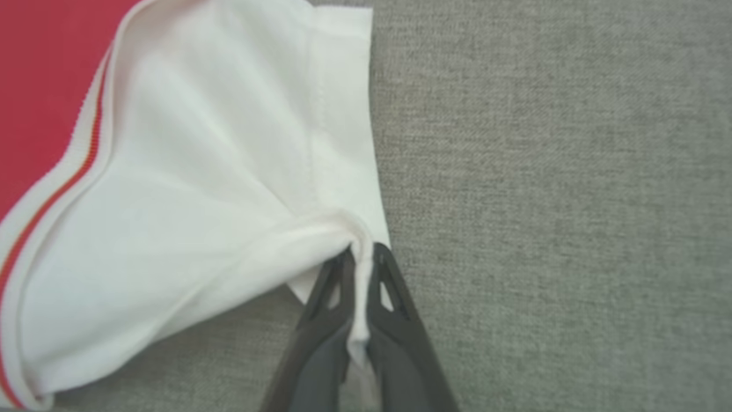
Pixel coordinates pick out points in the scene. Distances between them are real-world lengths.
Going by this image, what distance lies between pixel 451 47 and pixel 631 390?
10.3 cm

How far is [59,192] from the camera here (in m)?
0.119

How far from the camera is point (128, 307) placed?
0.102 meters

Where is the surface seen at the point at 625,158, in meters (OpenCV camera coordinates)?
(0.068, -0.012, 0.116)

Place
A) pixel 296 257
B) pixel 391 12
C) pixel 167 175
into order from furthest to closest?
1. pixel 391 12
2. pixel 167 175
3. pixel 296 257

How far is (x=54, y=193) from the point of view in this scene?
0.120 meters

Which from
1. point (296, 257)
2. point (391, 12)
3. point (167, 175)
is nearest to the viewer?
point (296, 257)

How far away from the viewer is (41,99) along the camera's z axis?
138mm

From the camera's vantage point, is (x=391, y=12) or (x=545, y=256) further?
(x=391, y=12)

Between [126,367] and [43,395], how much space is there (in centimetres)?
2.3

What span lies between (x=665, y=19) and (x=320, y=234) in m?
0.120

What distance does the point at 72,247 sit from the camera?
0.361 feet

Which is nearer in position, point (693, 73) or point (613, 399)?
point (613, 399)

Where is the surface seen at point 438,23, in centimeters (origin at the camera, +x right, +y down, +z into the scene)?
(2.2, -5.7, 13.7)

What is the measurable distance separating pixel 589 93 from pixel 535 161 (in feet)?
0.085

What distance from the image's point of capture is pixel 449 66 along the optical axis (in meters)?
0.131

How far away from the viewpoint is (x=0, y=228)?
0.382 feet

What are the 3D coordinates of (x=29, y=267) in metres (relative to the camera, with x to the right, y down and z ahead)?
(-0.089, 0.016, 0.108)

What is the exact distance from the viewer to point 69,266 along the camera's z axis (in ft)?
0.353

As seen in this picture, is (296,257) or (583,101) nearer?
(296,257)

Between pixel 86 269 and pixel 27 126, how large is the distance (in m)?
0.065

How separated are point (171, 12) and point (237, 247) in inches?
3.14

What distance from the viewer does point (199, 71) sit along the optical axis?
0.406 feet
